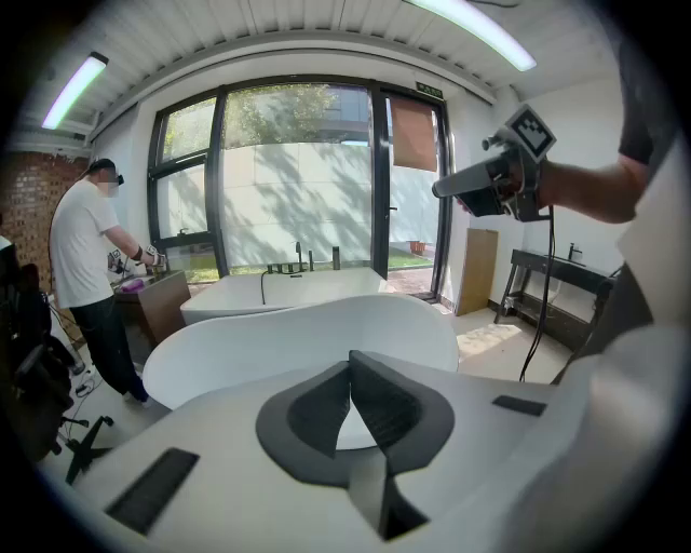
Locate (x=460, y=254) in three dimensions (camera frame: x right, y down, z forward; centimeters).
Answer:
(127.5, -24.0, 163.7)

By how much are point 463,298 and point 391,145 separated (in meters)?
1.86

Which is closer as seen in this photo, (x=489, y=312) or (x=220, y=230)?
(x=220, y=230)

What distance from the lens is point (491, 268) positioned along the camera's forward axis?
1656 millimetres

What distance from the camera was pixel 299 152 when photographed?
1.29 metres

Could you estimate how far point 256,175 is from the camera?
1271 mm

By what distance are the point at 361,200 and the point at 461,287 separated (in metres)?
1.46

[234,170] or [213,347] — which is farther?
[234,170]

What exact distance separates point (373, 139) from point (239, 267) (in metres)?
1.86

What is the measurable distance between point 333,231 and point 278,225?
54.0 centimetres

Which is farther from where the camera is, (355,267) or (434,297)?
(434,297)

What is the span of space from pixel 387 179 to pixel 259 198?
1256 millimetres

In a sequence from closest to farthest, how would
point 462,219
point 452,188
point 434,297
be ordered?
1. point 452,188
2. point 462,219
3. point 434,297

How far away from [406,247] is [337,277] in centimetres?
91.8

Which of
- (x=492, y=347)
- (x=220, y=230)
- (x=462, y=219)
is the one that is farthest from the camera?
(x=462, y=219)

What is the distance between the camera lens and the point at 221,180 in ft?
3.93

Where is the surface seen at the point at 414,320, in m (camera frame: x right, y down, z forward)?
(0.258, 0.177, 0.604)

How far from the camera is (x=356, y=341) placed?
864mm

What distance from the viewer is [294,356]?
81.7 centimetres

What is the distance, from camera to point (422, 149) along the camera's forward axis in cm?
143.2

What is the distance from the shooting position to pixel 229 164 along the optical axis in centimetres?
116.9

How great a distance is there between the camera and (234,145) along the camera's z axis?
1115 millimetres

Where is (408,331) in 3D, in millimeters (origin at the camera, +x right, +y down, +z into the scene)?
(245, 227, 621)
